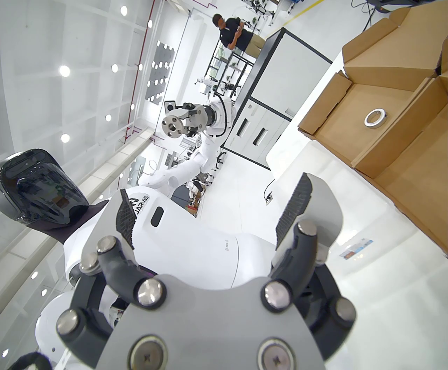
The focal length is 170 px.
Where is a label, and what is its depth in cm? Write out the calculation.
Position in the image: (356, 248)
Edge pixels: (342, 257), (370, 239)
Apparent size = sqrt((370 - 342)**2 + (257 - 239)**2) = 33 px
Physical size ~ 7.0 cm
Distance = focal length * physical size / apparent size = 170 * 7.0 / 33 = 36.1 cm
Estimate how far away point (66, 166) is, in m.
4.874
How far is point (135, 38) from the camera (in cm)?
547.1
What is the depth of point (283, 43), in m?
0.823
